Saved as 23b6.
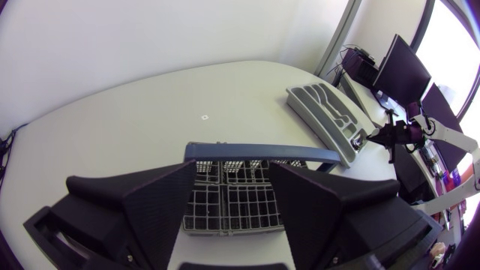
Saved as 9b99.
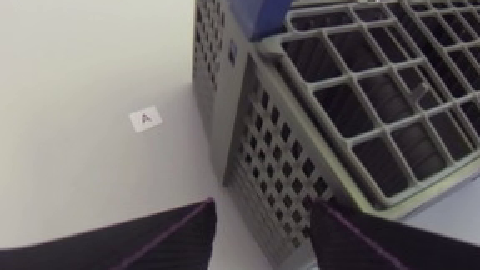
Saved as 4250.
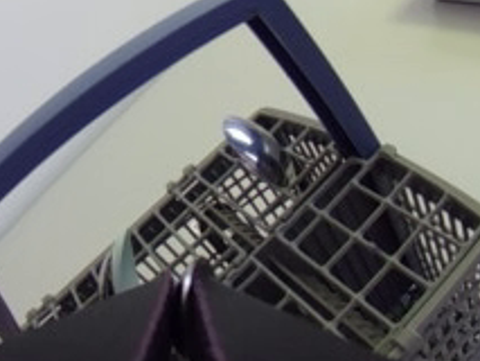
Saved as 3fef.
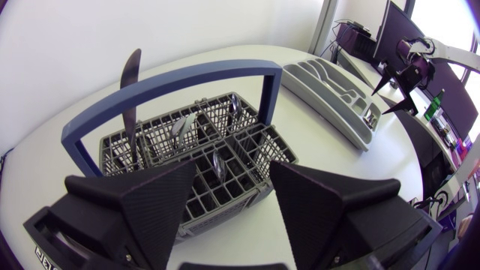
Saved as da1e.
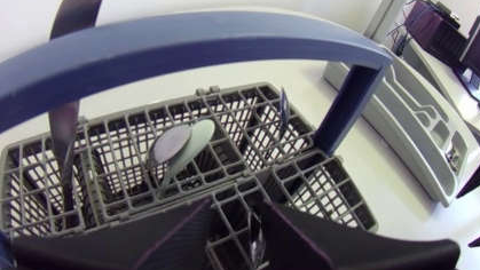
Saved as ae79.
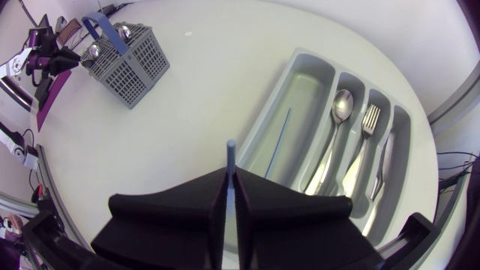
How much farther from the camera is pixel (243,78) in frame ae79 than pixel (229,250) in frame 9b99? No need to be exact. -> 133 millimetres
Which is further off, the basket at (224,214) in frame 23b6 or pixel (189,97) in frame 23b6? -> pixel (189,97) in frame 23b6
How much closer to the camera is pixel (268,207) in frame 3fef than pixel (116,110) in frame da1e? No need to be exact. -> 51 millimetres
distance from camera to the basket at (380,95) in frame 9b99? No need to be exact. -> 119 millimetres
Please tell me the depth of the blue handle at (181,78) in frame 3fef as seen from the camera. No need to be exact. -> 110 millimetres
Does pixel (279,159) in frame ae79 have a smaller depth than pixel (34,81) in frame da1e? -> no
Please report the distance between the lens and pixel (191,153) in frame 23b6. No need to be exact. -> 172 millimetres
